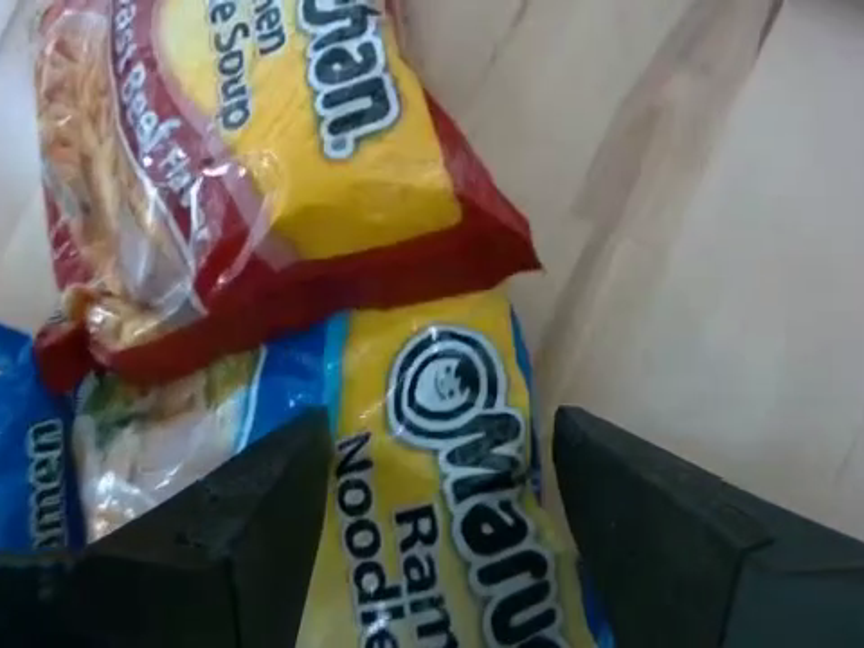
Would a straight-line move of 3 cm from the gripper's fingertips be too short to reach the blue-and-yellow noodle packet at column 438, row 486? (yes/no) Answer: No
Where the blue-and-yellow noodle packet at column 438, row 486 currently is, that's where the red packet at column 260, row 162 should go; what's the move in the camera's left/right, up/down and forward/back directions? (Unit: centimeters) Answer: right 3.2 / down 5.7 / back 1.0
